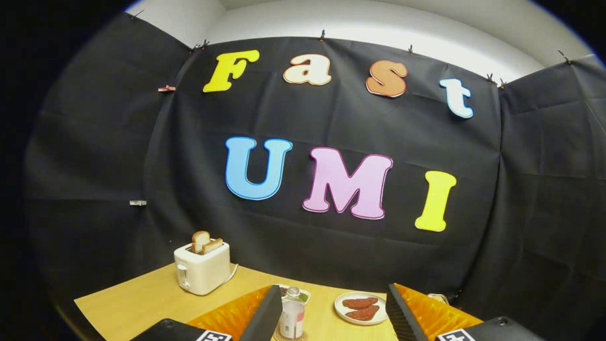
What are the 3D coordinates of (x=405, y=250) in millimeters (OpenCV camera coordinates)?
(432, 386, 788)

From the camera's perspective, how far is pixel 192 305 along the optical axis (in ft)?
1.589

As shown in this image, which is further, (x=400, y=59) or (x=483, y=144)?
(x=400, y=59)

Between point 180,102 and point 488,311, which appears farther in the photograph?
point 180,102

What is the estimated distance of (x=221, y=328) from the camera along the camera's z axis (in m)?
0.074

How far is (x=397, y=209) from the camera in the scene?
0.822 m

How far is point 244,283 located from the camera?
69.5cm

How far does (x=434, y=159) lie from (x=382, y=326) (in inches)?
30.79

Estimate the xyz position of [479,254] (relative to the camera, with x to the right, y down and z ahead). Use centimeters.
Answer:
(82.9, 43.8, 69.6)

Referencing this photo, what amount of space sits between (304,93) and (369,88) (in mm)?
303

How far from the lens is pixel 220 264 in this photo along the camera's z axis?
2.141ft

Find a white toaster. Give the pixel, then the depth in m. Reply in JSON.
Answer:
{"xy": [201, 268], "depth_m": 0.555}

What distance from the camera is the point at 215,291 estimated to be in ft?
1.979

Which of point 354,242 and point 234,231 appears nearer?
point 354,242

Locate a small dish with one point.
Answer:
[303,295]

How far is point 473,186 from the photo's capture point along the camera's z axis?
0.765 m

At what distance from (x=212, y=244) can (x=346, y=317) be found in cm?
51.2

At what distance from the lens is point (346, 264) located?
826mm

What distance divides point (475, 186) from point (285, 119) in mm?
954

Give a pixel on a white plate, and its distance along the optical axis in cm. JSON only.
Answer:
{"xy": [361, 308], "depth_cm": 54.4}
